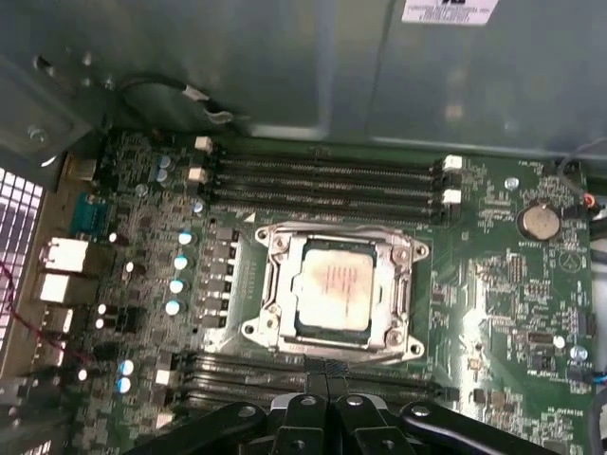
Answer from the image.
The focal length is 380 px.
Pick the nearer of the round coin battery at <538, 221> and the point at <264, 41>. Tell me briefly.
Looks like the point at <264, 41>.
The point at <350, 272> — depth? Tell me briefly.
I'd estimate 8.4 inches.
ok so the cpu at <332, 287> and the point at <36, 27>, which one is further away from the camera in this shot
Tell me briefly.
The cpu at <332, 287> is farther.
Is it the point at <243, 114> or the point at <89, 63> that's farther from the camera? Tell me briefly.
That's the point at <243, 114>.
